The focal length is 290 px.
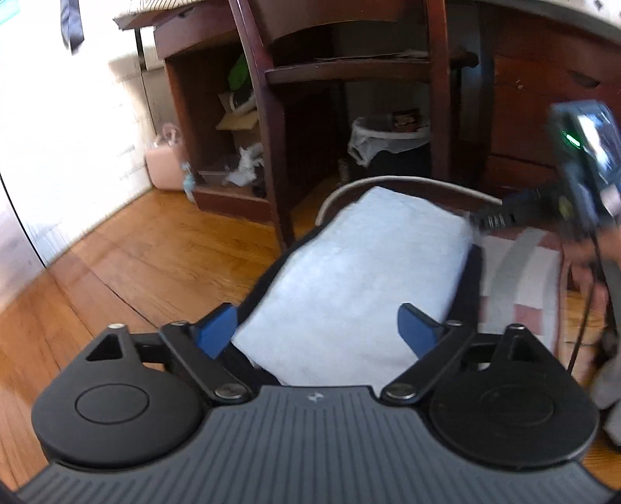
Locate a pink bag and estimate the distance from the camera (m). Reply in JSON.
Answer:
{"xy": [165, 163], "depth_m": 0.967}

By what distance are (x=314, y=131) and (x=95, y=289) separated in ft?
2.574

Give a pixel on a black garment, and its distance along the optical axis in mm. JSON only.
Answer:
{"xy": [268, 279], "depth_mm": 310}

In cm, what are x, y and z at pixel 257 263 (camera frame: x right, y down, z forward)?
(-13.1, 3.8, 67.1)

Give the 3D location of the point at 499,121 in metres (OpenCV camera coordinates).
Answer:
(0.316, -0.213, 0.392)

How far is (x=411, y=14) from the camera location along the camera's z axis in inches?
11.72

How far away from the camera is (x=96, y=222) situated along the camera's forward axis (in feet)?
3.193

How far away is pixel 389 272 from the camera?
28.8cm

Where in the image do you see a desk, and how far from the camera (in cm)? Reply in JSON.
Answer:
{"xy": [540, 116], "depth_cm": 34.1}

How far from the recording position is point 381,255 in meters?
0.304

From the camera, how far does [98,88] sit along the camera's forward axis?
2.610 ft

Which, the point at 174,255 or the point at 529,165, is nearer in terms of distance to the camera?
the point at 529,165

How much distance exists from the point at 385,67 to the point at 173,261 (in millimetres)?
666

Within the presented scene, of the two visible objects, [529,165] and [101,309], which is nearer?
[529,165]

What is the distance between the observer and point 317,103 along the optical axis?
2.506 ft

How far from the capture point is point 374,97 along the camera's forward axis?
0.811 metres

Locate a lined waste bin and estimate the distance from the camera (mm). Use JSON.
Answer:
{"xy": [388, 147], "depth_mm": 670}

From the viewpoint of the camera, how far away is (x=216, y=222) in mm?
842

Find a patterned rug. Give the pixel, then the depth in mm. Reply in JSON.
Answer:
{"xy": [520, 279], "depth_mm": 478}

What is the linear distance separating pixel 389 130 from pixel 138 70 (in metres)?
1.066

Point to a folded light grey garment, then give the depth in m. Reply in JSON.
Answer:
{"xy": [365, 271], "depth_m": 0.292}

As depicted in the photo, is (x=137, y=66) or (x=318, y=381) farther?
(x=137, y=66)

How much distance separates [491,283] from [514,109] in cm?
33.2
